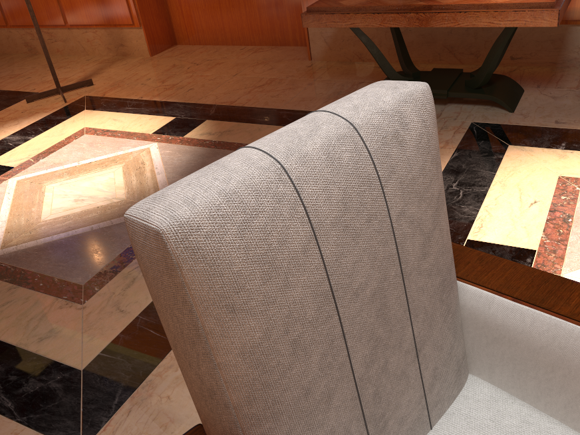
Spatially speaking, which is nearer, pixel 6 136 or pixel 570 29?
pixel 570 29

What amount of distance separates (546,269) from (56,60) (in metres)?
4.78

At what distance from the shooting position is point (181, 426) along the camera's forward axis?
1.65 meters

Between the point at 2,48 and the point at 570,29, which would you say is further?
the point at 2,48

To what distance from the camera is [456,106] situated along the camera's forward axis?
10.6 ft

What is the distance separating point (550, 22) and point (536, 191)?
777 mm

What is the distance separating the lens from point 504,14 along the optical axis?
2.62 m

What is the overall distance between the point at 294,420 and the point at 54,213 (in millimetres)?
2295

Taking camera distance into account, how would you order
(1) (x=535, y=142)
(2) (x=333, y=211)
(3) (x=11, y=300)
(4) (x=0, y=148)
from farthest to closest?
(4) (x=0, y=148) → (1) (x=535, y=142) → (3) (x=11, y=300) → (2) (x=333, y=211)

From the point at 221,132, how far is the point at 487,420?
2.56 m

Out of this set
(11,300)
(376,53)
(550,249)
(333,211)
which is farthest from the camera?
(376,53)

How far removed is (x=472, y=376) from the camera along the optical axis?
1.20 m

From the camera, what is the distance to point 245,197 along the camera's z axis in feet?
2.47

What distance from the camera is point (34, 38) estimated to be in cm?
556

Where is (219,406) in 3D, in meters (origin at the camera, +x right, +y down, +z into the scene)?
(-0.10, 0.26, 0.82)

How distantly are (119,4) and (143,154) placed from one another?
7.01 ft

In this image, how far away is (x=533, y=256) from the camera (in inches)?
80.7

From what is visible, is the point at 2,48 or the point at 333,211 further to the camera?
the point at 2,48

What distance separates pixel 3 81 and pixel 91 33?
84 cm

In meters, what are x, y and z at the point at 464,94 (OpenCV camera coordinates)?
(0.93, -0.65, 3.12)

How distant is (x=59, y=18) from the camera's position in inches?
205

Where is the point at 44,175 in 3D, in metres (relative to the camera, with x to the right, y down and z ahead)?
(-1.34, -0.23, 3.22)

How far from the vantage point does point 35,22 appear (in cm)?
415
